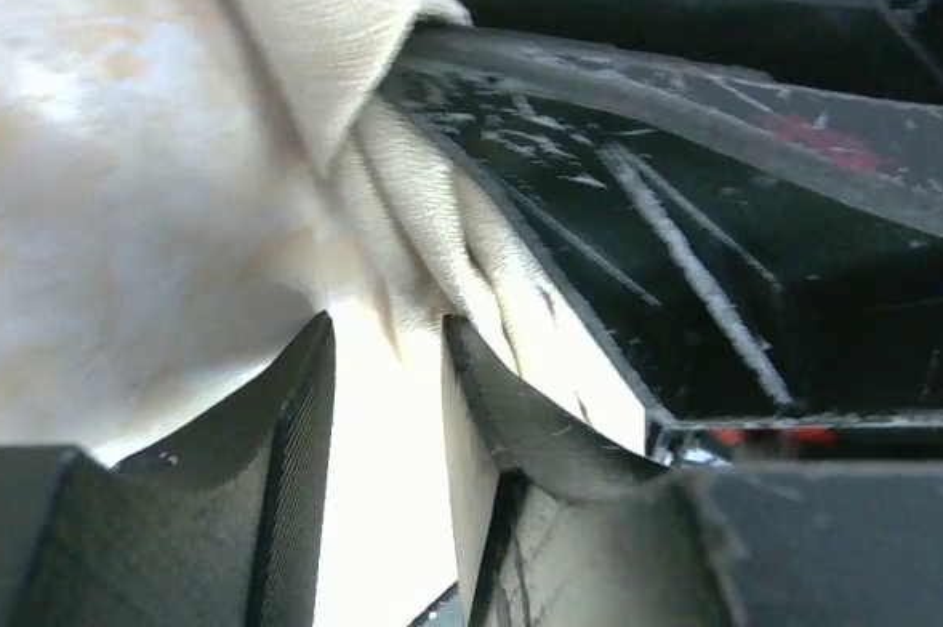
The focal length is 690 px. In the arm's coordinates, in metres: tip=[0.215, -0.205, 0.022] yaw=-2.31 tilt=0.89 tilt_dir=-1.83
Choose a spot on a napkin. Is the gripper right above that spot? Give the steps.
Napkin: at (324, 3)
Spot straight below the gripper: (347, 311)
Gap right in the image: about -0.024 m
Gap up in the image: about 0.073 m
Image right, in the arm's axes = (cos(yaw), sin(yaw)) = (cos(-2.31), sin(-2.31)) = (-0.674, -0.739)
Image up, in the arm's axes = (-sin(yaw), cos(yaw)) = (0.739, -0.674)
Move = gap right * image right + gap up * image up = -0.024 * (-0.674, -0.739) + 0.073 * (0.739, -0.674) = (0.070, -0.031) m
Target = tip + move = (0.215, -0.205) + (0.070, -0.031) = (0.285, -0.236) m
Distance to move = sqrt(0.070^2 + (-0.031)^2) = 0.077 m
Lined up (within 0.02 m)? 0.077 >= 0.02, so no
